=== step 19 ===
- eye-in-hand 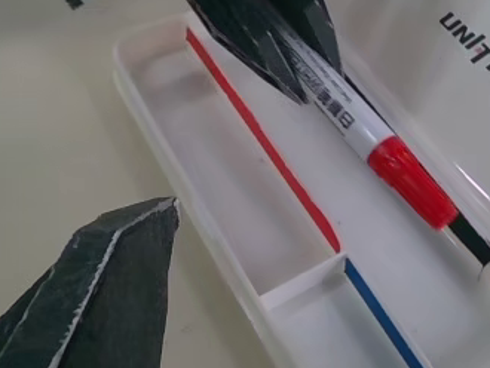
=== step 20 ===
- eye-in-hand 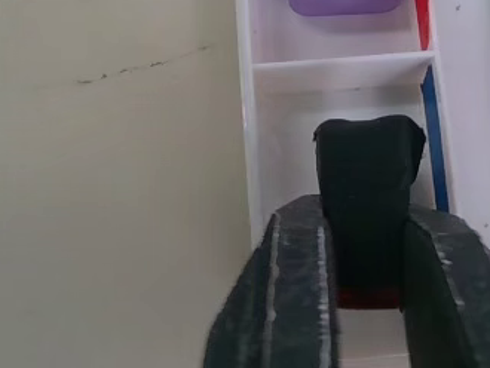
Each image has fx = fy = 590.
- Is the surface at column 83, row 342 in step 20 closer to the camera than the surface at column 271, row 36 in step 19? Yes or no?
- yes
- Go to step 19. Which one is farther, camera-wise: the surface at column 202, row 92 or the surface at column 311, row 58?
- the surface at column 202, row 92
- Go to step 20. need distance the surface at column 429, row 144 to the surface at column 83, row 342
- about 8.0 cm
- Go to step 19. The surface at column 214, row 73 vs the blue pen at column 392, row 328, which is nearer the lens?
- the blue pen at column 392, row 328
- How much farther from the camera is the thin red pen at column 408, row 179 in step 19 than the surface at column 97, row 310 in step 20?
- 7.7 cm
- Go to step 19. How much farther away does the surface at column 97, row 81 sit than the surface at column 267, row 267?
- about 4.9 cm
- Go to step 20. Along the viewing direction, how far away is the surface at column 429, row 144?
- about 11.8 cm
